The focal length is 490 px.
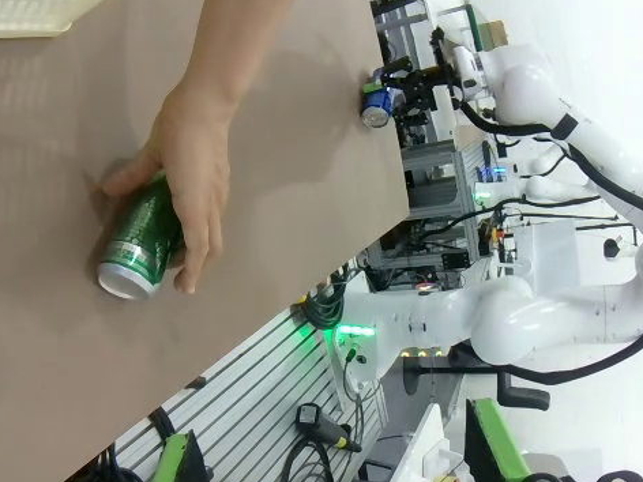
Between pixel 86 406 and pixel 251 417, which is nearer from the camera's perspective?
pixel 86 406

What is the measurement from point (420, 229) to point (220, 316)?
2.558m

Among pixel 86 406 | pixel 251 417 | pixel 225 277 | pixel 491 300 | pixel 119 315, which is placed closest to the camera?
pixel 86 406

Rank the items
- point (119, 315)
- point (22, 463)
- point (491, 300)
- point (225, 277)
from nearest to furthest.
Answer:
1. point (22, 463)
2. point (119, 315)
3. point (225, 277)
4. point (491, 300)

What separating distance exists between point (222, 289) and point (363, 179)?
42.8 centimetres

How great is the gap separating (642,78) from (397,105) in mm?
3597

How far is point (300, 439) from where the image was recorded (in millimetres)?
868

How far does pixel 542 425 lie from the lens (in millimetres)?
3345

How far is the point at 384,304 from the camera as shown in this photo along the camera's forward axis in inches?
38.86

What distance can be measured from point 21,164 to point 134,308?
16.1 cm

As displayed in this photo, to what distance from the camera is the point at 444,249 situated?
275.3cm

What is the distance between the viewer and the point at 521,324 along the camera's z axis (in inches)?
32.21

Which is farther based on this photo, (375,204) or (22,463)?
(375,204)

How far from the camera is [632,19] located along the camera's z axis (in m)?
3.198

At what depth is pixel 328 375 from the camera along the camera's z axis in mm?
976

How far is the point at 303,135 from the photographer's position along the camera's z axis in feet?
2.304

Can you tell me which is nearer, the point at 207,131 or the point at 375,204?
the point at 207,131

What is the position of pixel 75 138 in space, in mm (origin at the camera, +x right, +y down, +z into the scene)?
(-203, -88, 370)

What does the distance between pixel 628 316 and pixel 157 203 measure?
0.786 meters

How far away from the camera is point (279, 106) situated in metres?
0.657

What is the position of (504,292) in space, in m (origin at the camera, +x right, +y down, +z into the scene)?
(0.333, 0.089, 0.853)

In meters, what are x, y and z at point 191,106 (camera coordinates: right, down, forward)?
(-0.098, -0.103, 0.358)

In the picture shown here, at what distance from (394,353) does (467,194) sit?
67.03 inches
